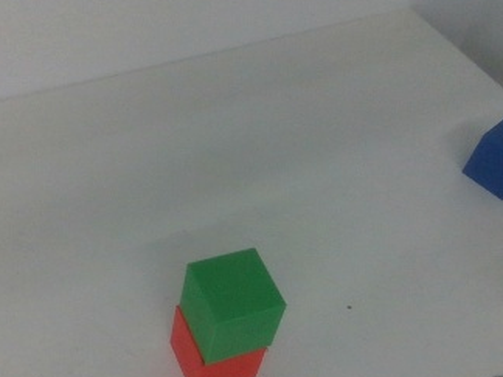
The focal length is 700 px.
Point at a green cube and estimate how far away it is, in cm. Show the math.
Pixel: (233, 303)
Opposite edges: (218, 256), (247, 351)
Apparent size = √((247 - 218)² + (351 - 256)²) = 99 px
Actual size ≈ 6.8 cm
Depth = focal length · actual size / apparent size = 700 · 6.8 / 99 = 48.1 cm
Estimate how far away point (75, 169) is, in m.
0.65
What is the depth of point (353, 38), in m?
0.87
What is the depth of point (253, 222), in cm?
64.4
